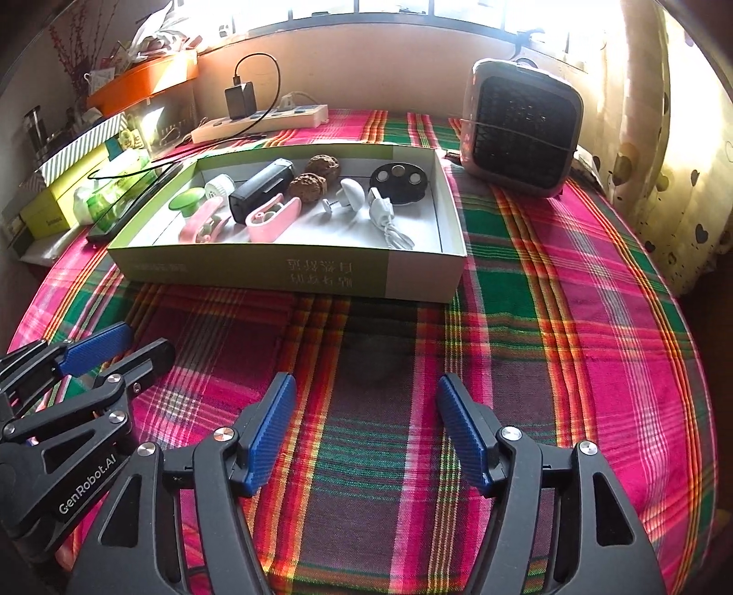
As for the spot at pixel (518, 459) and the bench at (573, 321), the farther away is the bench at (573, 321).
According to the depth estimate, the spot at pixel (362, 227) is 19.4 centimetres from the camera.
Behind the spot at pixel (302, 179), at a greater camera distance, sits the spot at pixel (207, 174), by 4.5 centimetres.
